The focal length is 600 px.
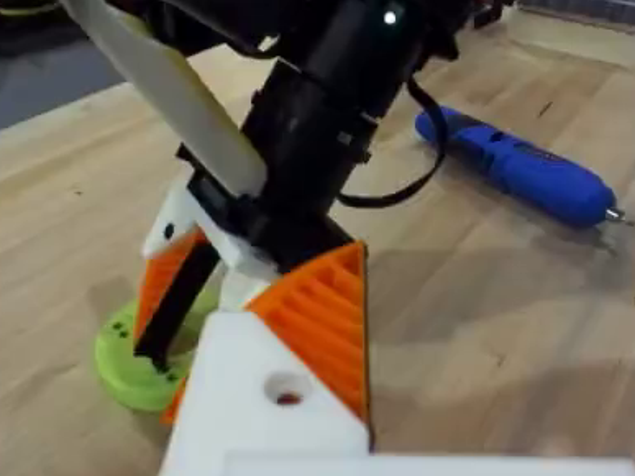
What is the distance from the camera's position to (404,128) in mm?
621

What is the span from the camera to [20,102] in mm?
1514

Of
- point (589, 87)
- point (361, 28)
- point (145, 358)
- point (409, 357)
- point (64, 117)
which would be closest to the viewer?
point (361, 28)

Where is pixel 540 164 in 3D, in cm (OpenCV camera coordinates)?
(18.5, -6.0, 48.2)

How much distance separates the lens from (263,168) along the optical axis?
0.262 meters

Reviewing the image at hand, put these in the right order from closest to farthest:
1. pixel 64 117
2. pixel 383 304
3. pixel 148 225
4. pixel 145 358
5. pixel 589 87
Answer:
pixel 145 358 → pixel 383 304 → pixel 148 225 → pixel 64 117 → pixel 589 87

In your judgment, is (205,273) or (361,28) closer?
(361,28)

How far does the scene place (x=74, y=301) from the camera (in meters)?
0.421

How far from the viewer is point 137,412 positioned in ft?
1.135

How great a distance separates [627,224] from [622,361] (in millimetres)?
162

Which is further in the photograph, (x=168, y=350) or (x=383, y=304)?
(x=383, y=304)

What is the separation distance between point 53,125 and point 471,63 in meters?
0.501

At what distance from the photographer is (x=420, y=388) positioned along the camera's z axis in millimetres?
354

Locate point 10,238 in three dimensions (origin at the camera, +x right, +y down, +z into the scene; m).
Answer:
(-0.234, 0.001, 0.479)

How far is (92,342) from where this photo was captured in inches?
15.36

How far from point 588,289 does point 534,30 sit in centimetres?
52.0

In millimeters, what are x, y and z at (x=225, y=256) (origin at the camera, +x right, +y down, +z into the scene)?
(-42, 9, 280)

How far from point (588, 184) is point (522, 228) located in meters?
0.061

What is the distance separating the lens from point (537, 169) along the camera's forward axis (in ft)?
1.581

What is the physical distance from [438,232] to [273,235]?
24.4 cm

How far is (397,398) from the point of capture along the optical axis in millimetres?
349

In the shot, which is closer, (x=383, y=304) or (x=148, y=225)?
(x=383, y=304)

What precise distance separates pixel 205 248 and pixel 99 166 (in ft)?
0.966
